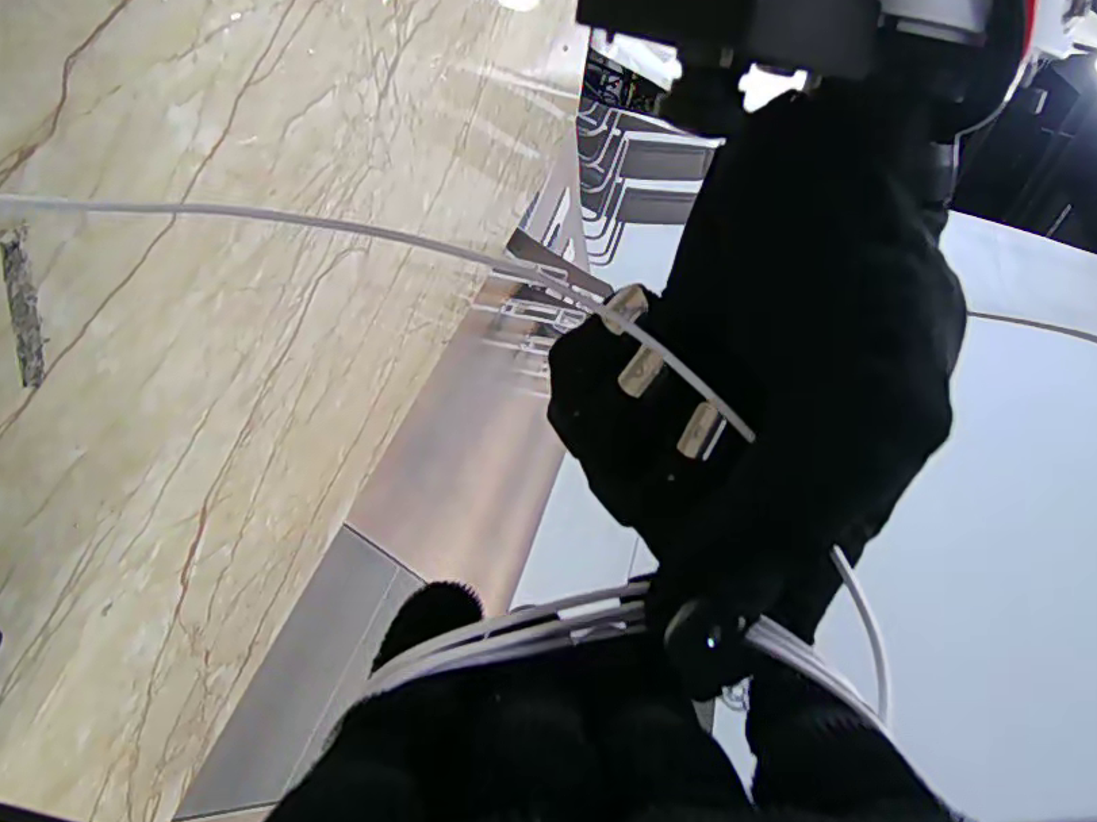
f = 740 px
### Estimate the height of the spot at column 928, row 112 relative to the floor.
8.4 in

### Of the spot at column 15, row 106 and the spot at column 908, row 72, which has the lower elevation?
the spot at column 15, row 106

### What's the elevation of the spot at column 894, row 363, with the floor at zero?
8.7 in

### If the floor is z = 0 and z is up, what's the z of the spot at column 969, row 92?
8.6 in

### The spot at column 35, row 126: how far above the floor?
0.0 in

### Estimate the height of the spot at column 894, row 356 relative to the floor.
8.7 in

